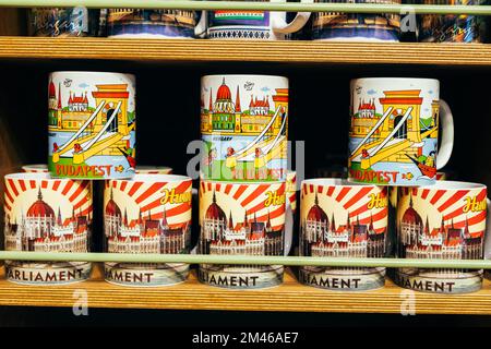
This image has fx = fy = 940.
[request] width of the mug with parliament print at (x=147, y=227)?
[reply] 77 millimeters
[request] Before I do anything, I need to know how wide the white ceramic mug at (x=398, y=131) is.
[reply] 91 millimeters
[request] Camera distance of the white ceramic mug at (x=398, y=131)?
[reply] 825 millimeters
